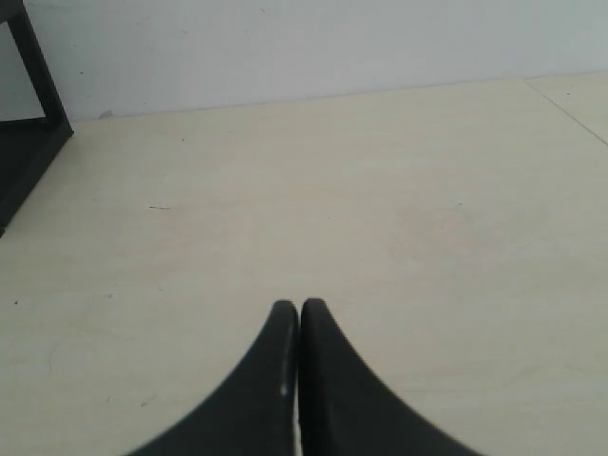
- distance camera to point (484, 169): 48.5 centimeters.
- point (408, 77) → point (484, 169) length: 23.0 centimeters.
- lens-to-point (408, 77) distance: 65.9 centimeters.
